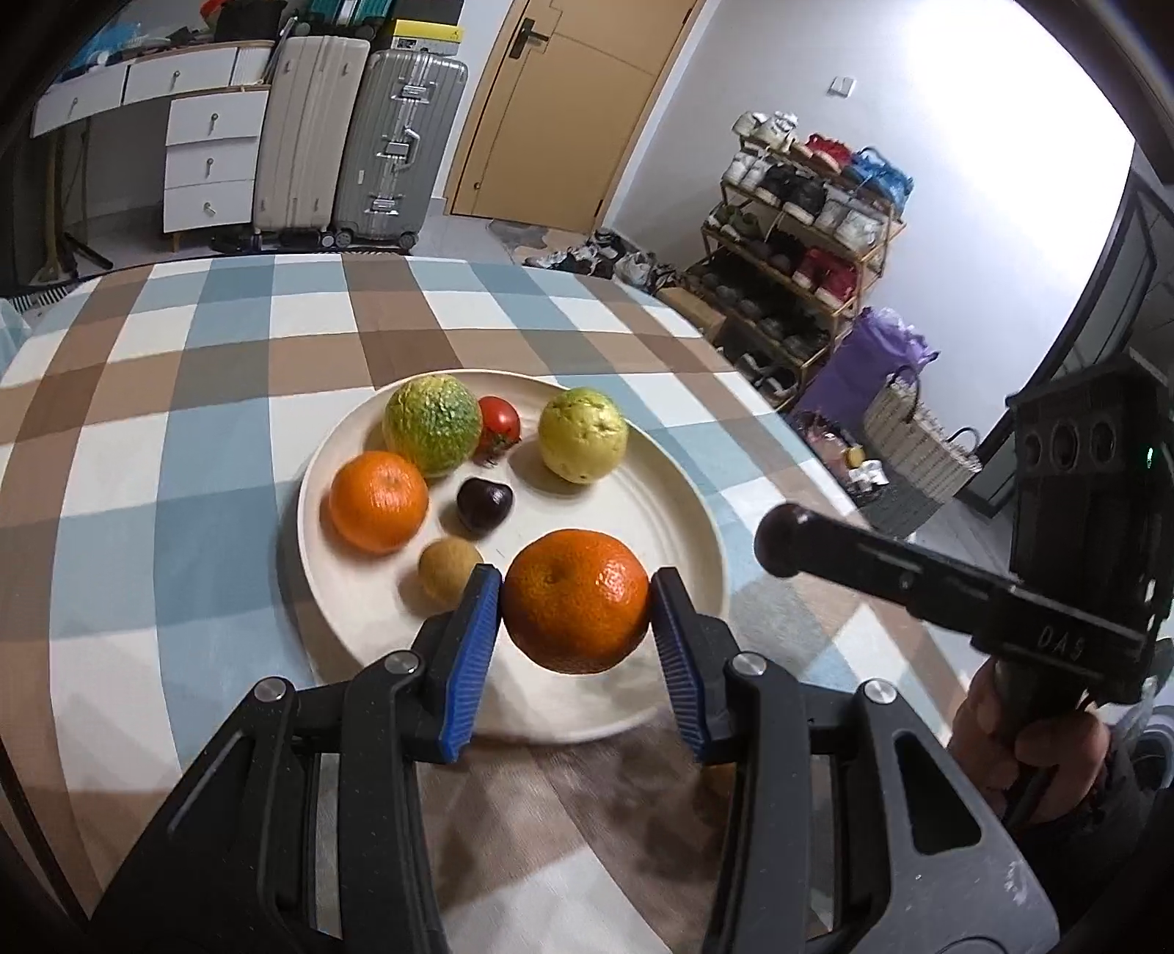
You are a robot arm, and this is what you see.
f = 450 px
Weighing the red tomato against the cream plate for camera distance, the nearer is the cream plate.
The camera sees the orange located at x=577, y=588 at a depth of 4.2 in.
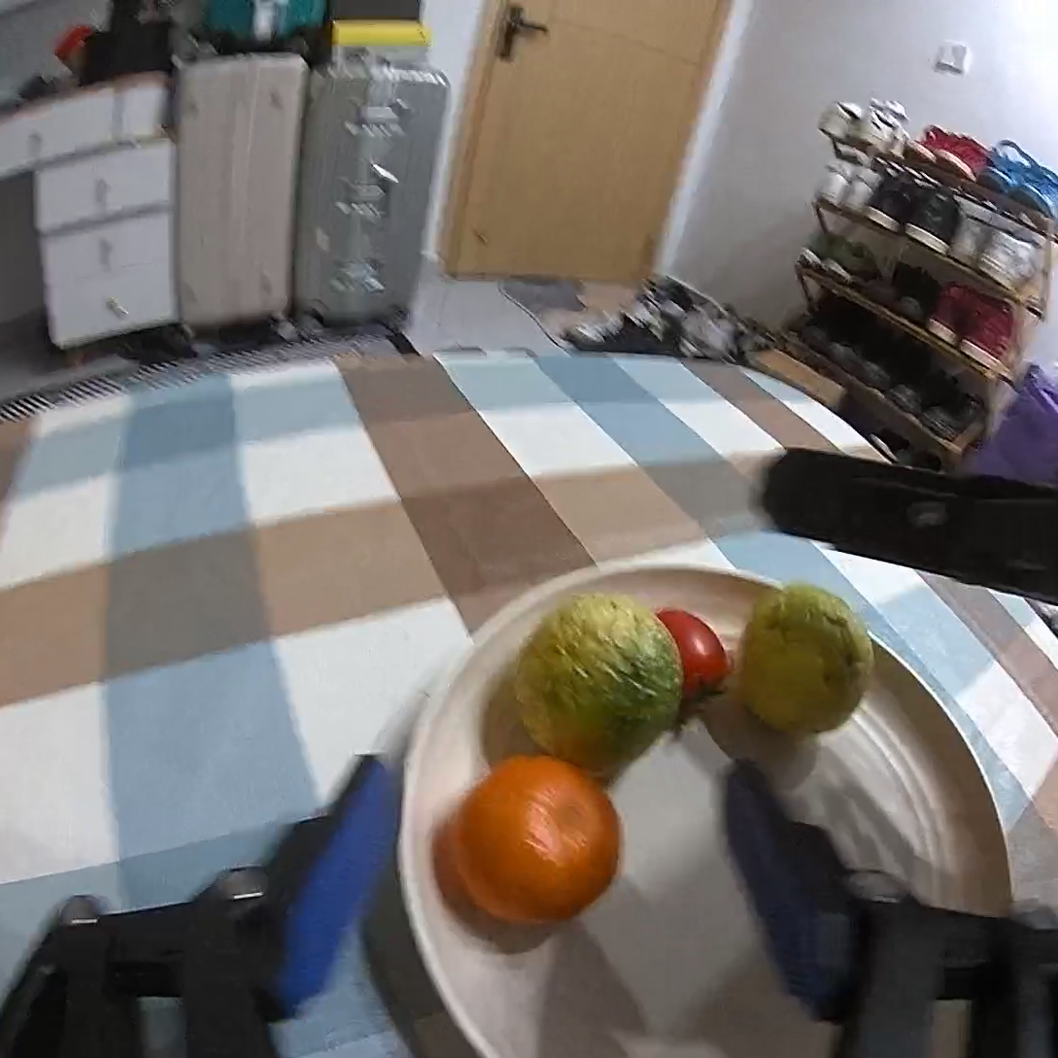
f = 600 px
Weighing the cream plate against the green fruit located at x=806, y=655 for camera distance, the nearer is the cream plate.
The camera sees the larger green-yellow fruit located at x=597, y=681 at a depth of 5.8 in.
